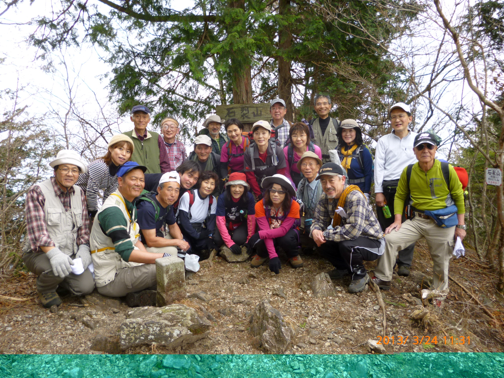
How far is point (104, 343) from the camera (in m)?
2.81
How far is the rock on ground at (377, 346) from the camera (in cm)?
288.5
